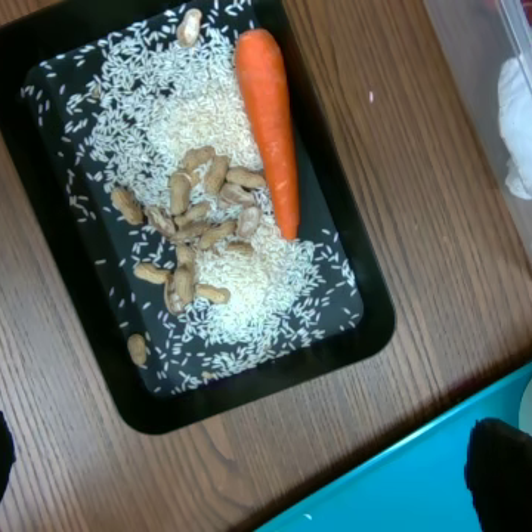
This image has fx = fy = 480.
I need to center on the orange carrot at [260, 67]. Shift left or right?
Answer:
From what I can see, right.
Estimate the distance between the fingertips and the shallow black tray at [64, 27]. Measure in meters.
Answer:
Distance is 0.301 m.
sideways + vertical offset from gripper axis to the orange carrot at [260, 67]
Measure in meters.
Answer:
Go 0.012 m right and 0.053 m up.
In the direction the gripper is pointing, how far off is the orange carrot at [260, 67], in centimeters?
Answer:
Approximately 24.7 cm.
